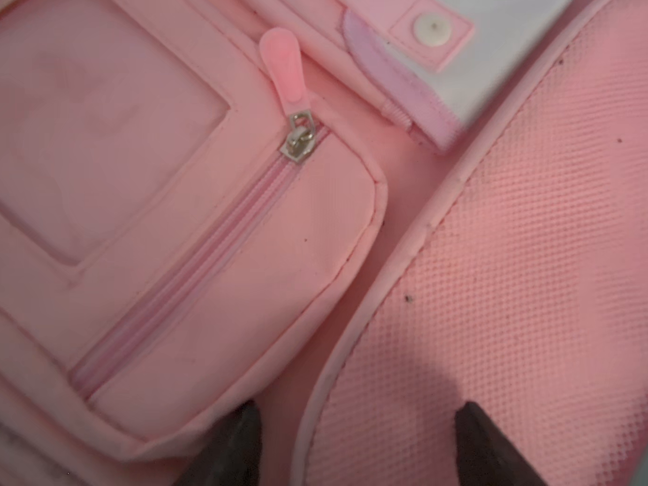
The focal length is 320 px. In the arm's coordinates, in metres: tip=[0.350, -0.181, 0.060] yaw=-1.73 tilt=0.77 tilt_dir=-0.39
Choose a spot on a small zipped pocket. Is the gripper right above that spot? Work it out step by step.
Small zipped pocket: at (206, 263)
Going straight down, the gripper lands at: (353, 387)
Gap right in the picture ≈ -0.045 m
Gap up in the picture ≈ 0.033 m
Picture right, in the arm's axes = (cos(yaw), sin(yaw)) = (cos(-1.73), sin(-1.73)) = (-0.159, -0.987)
Picture up, in the arm's axes = (-sin(yaw), cos(yaw)) = (0.987, -0.159)
Move = gap right · picture right + gap up · picture up = -0.045 · (-0.159, -0.987) + 0.033 · (0.987, -0.159) = (0.040, 0.039) m
New position = tip + move = (0.350, -0.181) + (0.040, 0.039) = (0.390, -0.142) m
Distance to move = √(0.040² + 0.039²) = 0.056 m
Lined up (within 0.02 m)? 0.056 ≥ 0.02, so no
